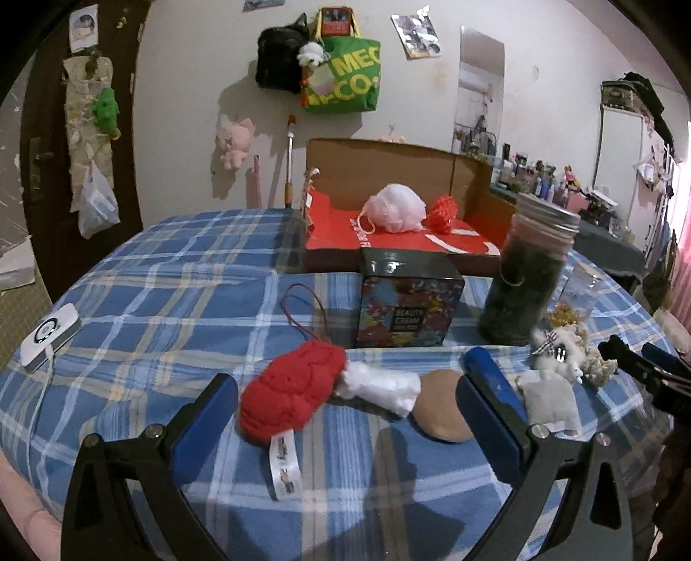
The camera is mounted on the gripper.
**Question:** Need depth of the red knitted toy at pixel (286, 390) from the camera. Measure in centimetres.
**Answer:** The depth is 12.4 centimetres.

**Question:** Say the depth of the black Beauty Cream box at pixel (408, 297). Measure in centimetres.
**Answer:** Its depth is about 16.4 centimetres.

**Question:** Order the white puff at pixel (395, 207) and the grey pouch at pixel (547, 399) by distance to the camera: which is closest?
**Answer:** The grey pouch is nearer the lens.

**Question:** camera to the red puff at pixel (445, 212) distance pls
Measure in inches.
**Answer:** Roughly 15.9 inches.

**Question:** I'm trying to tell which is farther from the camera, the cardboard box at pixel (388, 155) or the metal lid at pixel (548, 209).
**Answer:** The cardboard box is further.

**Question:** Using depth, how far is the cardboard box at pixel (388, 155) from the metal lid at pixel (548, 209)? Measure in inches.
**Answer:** Approximately 14.2 inches.

